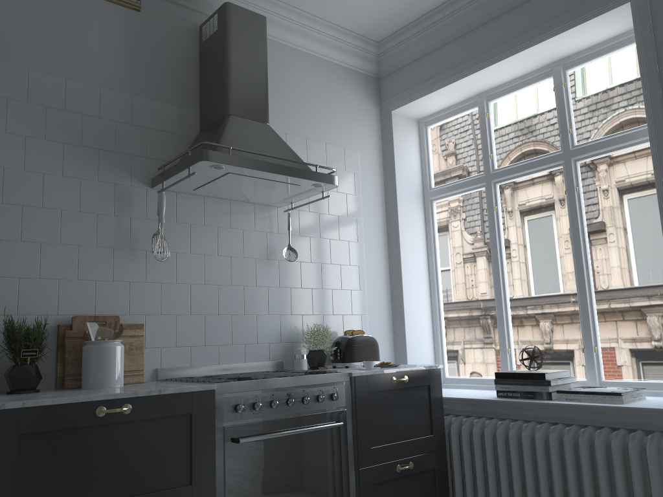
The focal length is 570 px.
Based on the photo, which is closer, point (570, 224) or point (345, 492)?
point (345, 492)

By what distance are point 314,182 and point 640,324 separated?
1.94 metres

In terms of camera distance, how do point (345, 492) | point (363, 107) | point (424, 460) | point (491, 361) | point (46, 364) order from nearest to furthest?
point (46, 364)
point (345, 492)
point (424, 460)
point (491, 361)
point (363, 107)

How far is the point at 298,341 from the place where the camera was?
3.51 m

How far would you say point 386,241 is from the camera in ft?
13.6

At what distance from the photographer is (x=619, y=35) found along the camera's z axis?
3.32 meters

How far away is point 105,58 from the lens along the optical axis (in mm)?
2998

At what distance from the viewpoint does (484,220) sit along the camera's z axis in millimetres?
3977

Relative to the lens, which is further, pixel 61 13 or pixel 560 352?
pixel 560 352

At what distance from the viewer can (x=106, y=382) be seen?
8.17ft

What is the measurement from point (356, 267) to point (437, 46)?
1618 millimetres

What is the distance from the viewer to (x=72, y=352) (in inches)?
102

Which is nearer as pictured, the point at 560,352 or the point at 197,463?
the point at 197,463

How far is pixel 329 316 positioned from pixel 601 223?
1727 mm

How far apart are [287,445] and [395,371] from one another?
2.57 feet

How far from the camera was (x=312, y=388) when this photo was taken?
2778 mm

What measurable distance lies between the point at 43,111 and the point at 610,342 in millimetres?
3239

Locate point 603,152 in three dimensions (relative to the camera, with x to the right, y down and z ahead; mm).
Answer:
(1591, -562, 3356)

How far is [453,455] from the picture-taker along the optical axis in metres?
3.31

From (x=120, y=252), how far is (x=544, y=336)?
2.54m

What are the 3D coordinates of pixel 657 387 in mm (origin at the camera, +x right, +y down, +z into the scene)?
(1726, 735, 3040)

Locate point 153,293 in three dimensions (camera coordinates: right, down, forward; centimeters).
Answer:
(-92, 23, 297)

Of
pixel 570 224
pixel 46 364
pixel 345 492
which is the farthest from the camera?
pixel 570 224
